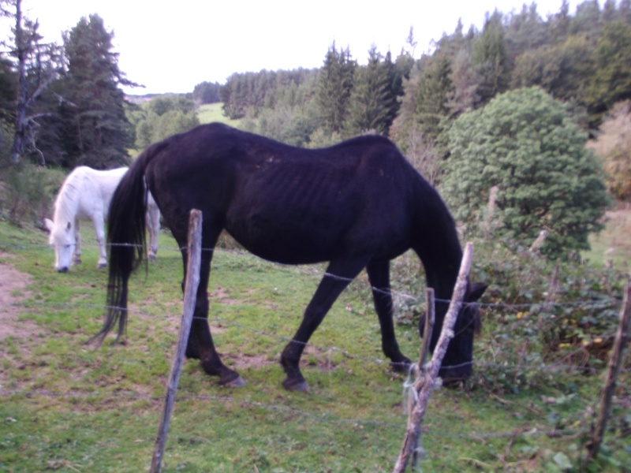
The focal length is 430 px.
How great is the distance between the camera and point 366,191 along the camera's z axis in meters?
3.56

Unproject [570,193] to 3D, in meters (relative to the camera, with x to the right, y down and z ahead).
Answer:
(13.02, -2.19, 21.91)

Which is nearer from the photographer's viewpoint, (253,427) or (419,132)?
(253,427)

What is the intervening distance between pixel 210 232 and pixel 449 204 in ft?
76.8

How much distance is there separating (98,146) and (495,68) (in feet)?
125

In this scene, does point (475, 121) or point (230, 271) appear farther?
point (475, 121)

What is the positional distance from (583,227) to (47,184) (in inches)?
921

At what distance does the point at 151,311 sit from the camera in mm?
5328

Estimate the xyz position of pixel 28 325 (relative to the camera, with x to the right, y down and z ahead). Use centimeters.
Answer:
(-294, 91, 438)

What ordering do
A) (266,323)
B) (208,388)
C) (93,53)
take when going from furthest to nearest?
(93,53), (266,323), (208,388)

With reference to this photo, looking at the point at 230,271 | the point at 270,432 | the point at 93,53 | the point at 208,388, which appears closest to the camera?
the point at 270,432

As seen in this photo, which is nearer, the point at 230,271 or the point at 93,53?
the point at 230,271

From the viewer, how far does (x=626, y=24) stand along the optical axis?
42312 millimetres

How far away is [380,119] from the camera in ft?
144

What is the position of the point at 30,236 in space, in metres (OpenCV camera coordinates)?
(-5.81, 0.01, 8.74)

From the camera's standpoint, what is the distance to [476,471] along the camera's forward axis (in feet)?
8.88

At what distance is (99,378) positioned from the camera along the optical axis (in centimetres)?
351

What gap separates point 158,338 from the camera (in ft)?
14.8

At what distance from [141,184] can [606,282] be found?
487cm

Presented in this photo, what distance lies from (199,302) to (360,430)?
161 cm

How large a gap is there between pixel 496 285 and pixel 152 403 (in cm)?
444

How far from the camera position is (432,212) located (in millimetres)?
3781

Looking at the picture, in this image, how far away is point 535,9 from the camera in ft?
213
